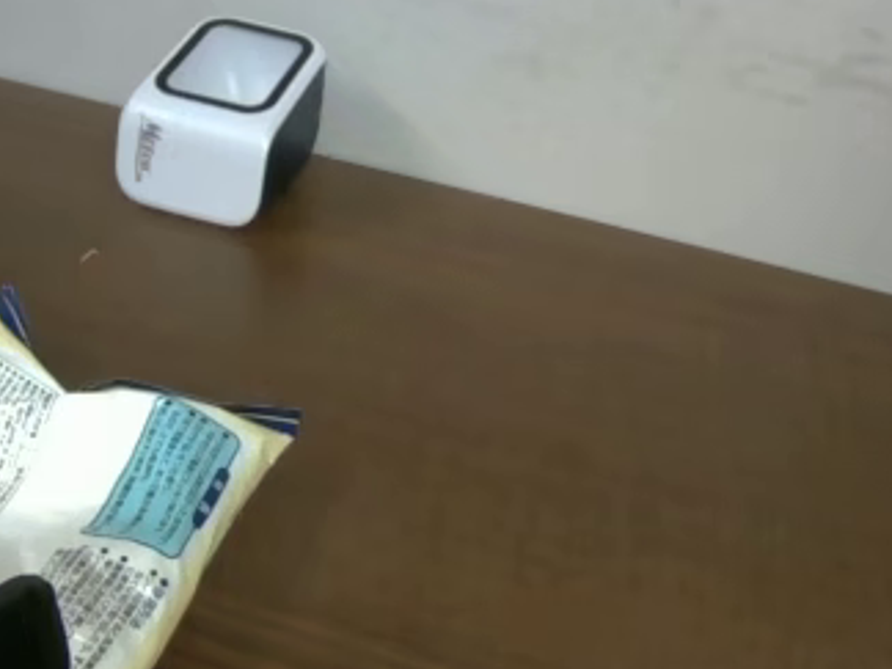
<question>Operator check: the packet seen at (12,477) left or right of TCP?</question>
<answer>left</answer>
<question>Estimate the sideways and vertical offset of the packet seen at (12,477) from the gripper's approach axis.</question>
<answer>157 millimetres to the left and 100 millimetres down</answer>
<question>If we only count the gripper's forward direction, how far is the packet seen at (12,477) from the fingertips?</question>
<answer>164 millimetres</answer>
